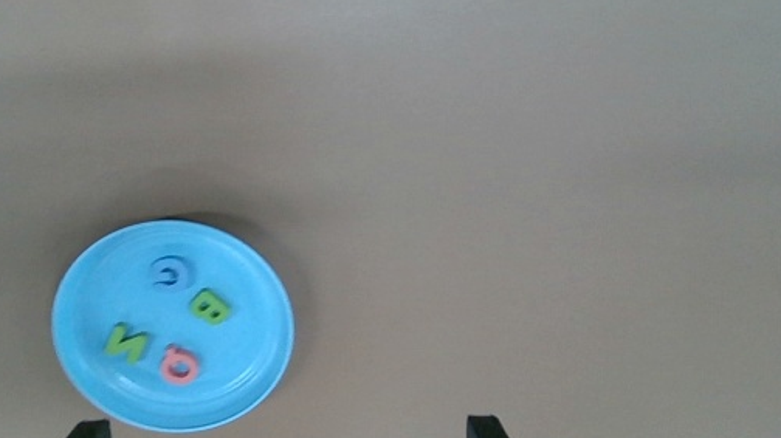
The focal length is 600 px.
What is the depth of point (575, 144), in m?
0.50
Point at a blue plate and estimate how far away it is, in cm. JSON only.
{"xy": [172, 314], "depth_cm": 51.9}
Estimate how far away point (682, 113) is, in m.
0.49
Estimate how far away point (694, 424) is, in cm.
58.8
